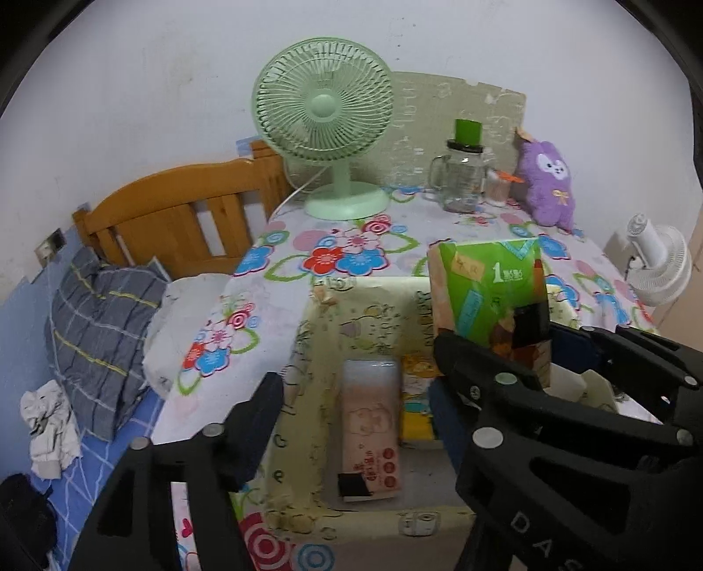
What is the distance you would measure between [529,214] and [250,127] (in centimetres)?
67.5

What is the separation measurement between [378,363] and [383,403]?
41 mm

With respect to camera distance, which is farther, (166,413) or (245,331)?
(245,331)

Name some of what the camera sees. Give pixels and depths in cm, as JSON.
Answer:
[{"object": "pink tissue pack", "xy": [371, 428], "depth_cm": 18.7}, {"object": "yellow-orange pack", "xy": [418, 395], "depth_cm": 19.0}]

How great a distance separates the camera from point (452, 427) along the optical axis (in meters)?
0.071

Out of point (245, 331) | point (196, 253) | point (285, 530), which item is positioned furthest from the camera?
point (196, 253)

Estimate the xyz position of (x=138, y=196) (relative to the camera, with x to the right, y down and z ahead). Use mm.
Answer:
(-657, -336, 576)

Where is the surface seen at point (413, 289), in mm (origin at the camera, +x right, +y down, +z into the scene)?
(41, -12, 184)

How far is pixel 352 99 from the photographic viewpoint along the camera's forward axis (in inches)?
11.59

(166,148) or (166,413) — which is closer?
(166,413)

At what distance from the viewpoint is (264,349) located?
271 mm

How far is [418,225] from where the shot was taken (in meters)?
0.448

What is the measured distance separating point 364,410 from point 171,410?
0.195 m

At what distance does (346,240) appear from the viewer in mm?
418

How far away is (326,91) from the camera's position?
0.281 m

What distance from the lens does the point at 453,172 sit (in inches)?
17.16

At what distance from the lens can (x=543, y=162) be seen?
0.424m

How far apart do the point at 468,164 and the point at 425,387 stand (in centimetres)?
42.4
